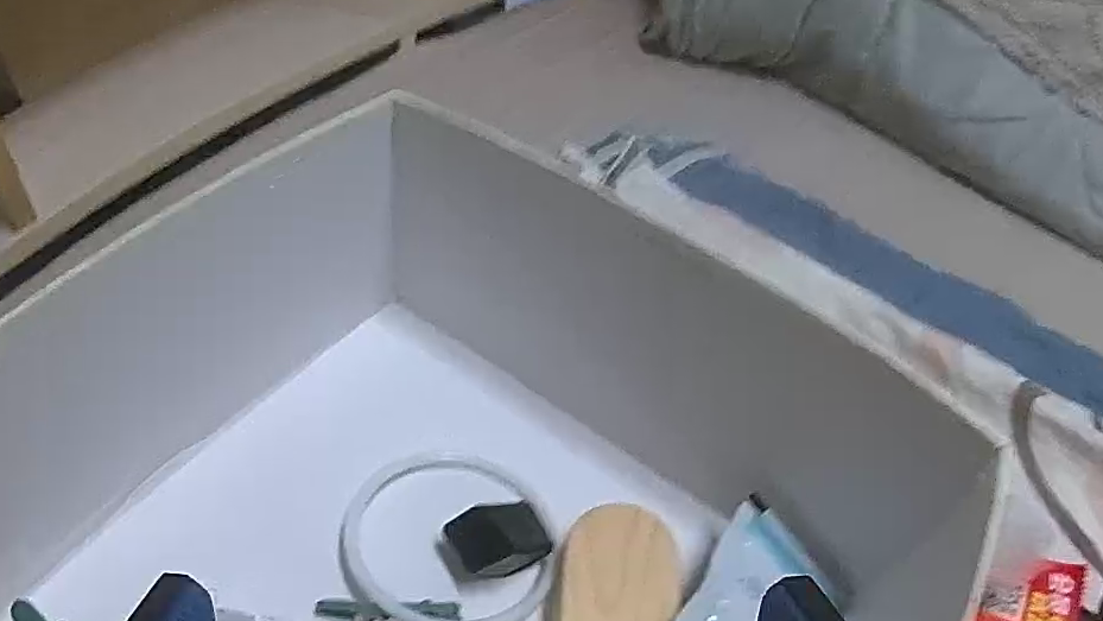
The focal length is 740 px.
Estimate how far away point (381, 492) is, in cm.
29.3
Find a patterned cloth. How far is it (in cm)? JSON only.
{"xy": [1076, 420], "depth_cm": 29.3}
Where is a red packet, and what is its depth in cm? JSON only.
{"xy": [1029, 618], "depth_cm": 24.0}
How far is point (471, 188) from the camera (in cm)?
27.9
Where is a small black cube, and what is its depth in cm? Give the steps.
Location: (492, 536)
Edges: (456, 559), (539, 517)
Size in pixels = √((539 − 456)² + (559 − 517)²) = 93 px
Actual size ≈ 3.5 cm
Distance from the camera = focal length × actual size / size in pixels = 740 × 3.5 / 93 = 27.8 cm
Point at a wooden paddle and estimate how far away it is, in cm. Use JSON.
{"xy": [615, 618], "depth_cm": 24.1}
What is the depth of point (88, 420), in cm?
23.5
